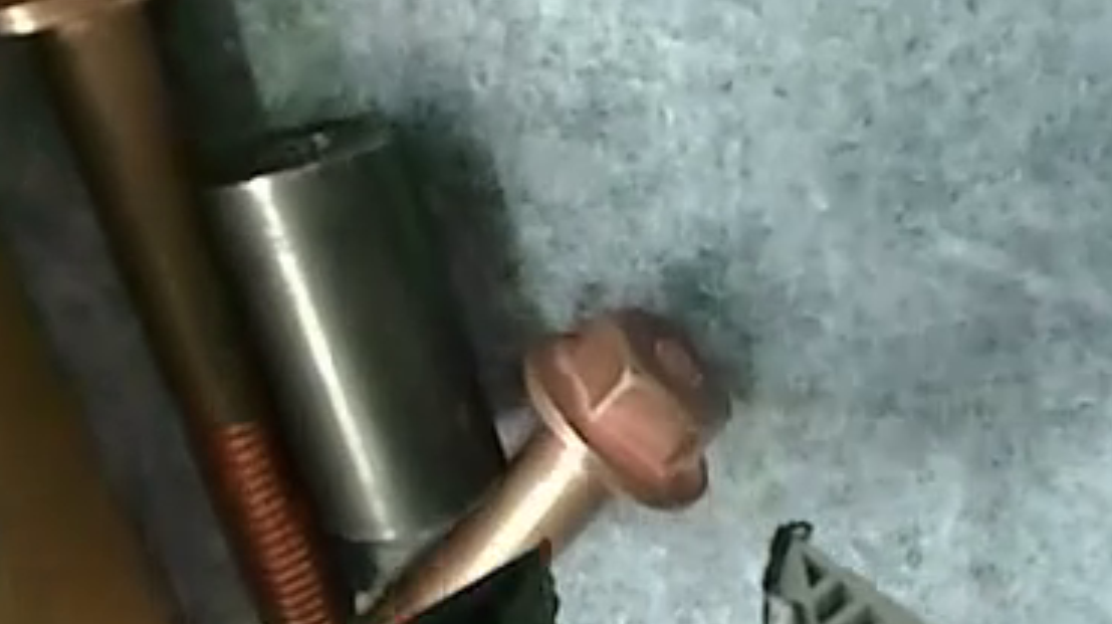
Measured along its longest side, the dark steel sleeve at column 317, row 221 is about 3.6 centimetres.
For the dark steel sleeve at column 317, row 221, the width is 1.7 centimetres.
The photo places the dark steel sleeve at column 317, row 221 at a depth of 11.1 centimetres.
